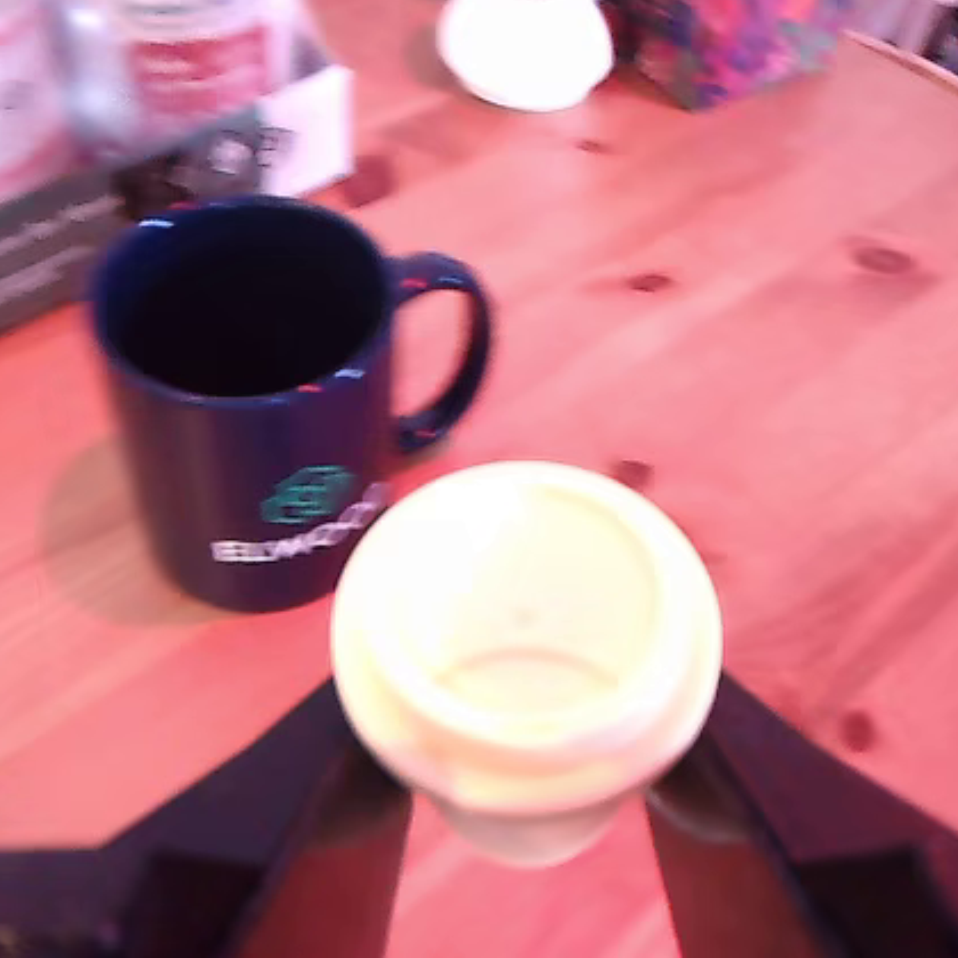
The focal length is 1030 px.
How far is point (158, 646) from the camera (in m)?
0.307
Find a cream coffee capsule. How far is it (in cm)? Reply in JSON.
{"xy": [528, 616], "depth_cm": 9.5}
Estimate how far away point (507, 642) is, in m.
0.093
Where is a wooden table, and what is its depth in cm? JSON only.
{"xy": [931, 388], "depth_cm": 40.6}
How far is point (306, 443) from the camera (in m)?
0.263
